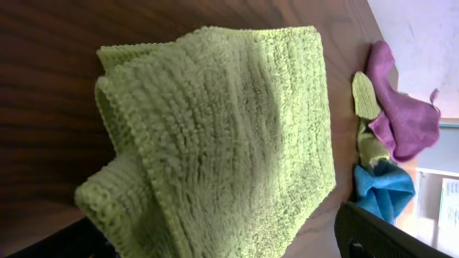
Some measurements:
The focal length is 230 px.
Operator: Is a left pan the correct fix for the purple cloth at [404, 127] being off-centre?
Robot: no
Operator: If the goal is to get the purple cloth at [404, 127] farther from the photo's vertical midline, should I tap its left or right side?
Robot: left
